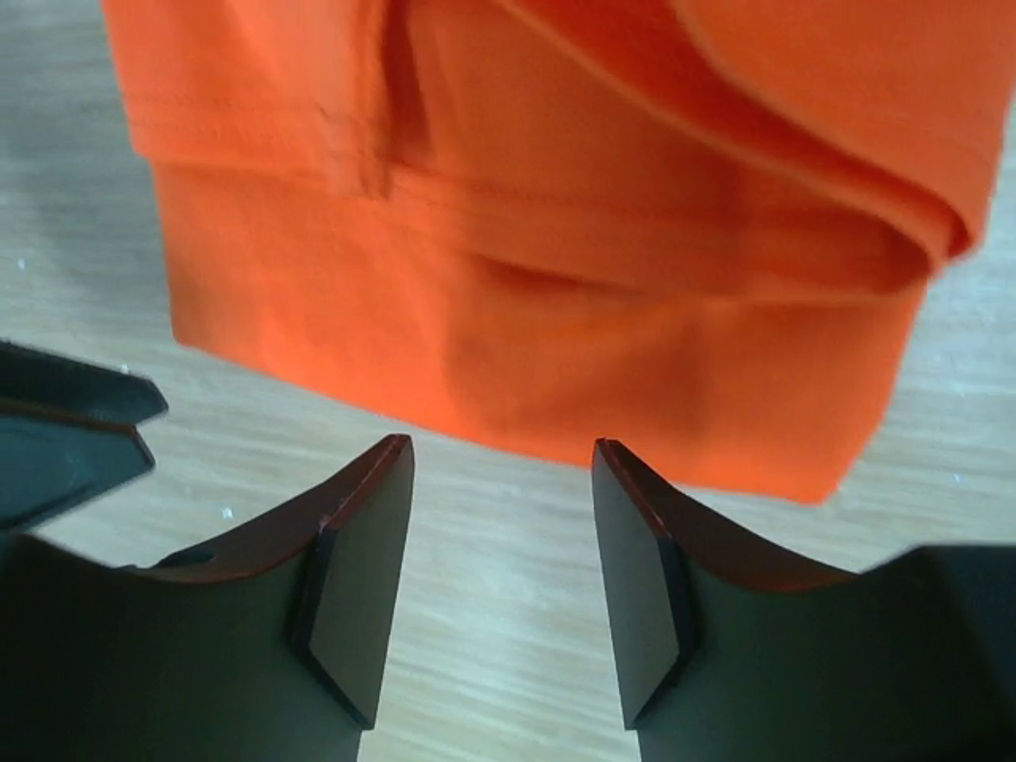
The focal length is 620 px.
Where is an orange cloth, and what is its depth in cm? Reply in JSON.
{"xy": [524, 226], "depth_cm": 15.0}
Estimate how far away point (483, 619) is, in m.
0.256
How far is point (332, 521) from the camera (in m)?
0.092
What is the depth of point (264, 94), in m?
0.165
